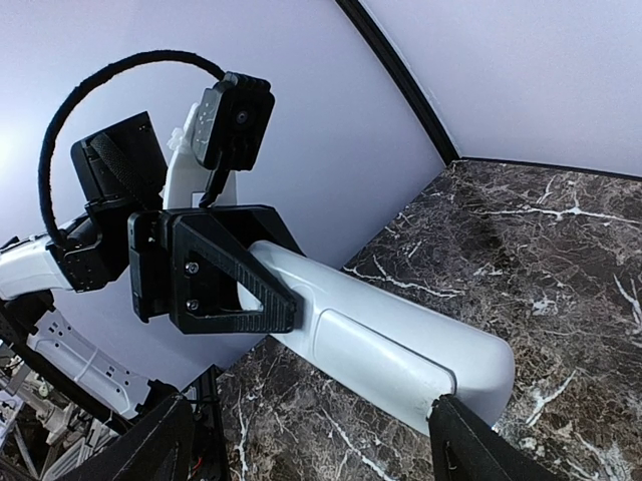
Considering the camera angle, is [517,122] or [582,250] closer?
[582,250]

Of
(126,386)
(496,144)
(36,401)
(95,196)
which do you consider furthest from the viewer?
(36,401)

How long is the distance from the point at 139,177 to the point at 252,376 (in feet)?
1.524

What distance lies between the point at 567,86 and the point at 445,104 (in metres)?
0.303

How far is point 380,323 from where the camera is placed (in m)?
0.118

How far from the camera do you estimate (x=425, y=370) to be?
0.100m

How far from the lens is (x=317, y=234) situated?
70.6 cm

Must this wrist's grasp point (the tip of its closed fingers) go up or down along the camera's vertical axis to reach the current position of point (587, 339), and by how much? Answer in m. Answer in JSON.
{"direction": "down", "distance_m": 0.046}

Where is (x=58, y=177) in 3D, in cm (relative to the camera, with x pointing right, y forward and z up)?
(-47.7, 52.1, 12.0)

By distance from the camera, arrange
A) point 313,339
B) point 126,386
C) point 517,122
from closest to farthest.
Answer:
point 313,339 < point 126,386 < point 517,122

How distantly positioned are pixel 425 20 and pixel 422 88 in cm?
18.3

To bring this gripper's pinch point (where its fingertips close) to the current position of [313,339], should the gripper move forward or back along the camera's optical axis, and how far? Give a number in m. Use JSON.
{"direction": "forward", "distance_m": 0.044}

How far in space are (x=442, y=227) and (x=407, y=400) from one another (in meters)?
0.503

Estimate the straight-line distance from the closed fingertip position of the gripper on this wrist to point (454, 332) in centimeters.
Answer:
5.3

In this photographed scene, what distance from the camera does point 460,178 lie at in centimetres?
63.8

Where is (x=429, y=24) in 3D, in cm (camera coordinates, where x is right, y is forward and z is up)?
(21.2, 50.6, 38.8)

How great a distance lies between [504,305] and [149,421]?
0.402 metres

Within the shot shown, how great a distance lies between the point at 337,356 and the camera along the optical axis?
128mm

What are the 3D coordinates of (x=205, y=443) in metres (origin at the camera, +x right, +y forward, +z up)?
(-0.175, 0.482, -0.333)

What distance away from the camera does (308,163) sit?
66.9 centimetres

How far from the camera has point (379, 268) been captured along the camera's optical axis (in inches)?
23.57

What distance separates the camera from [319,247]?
71.4 centimetres

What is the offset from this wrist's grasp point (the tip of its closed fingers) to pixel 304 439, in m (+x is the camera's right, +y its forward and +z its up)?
(-0.010, 0.310, -0.210)

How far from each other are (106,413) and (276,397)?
460 millimetres

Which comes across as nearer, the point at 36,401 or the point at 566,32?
the point at 566,32

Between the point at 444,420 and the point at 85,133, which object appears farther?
the point at 85,133

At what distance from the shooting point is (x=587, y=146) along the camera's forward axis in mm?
402
